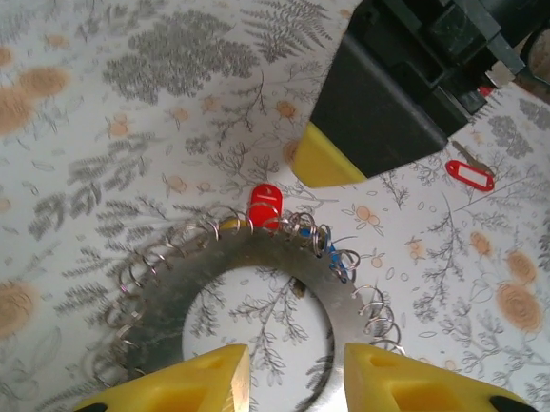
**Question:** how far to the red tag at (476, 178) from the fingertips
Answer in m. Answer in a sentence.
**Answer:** The red tag at (476, 178) sits 0.320 metres from the gripper's fingertips.

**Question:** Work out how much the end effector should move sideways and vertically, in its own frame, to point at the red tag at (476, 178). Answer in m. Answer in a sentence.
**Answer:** The alignment correction needed for the red tag at (476, 178) in the gripper's own frame is 0.173 metres to the right and 0.042 metres down.

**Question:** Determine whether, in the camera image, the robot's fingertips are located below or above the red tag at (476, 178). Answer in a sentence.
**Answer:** In the camera image, the robot's fingertips are below the red tag at (476, 178).

